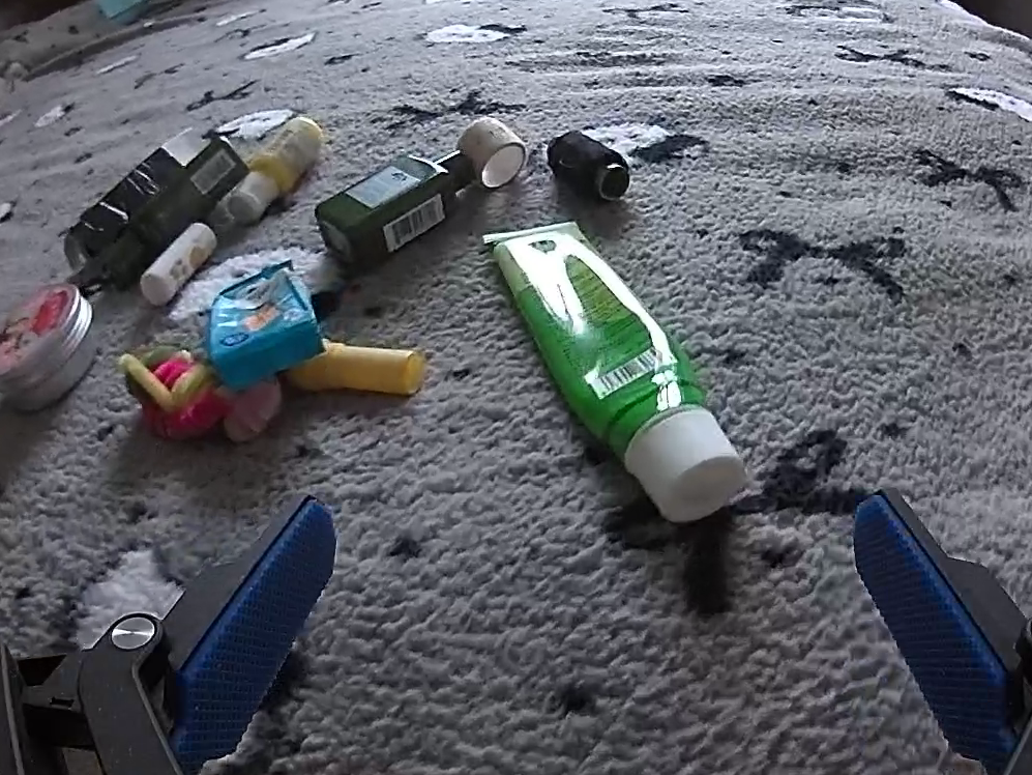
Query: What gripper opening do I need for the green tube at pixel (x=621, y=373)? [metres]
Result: about 0.041 metres
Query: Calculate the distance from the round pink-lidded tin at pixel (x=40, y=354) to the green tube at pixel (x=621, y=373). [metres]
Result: about 0.261 metres
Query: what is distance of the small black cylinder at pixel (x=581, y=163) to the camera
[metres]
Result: about 0.310 metres
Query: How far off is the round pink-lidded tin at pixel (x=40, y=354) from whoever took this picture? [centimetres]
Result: about 21.2 centimetres
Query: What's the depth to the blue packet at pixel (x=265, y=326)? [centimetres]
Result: about 21.4 centimetres
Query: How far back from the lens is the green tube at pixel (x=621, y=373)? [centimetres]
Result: about 20.3 centimetres
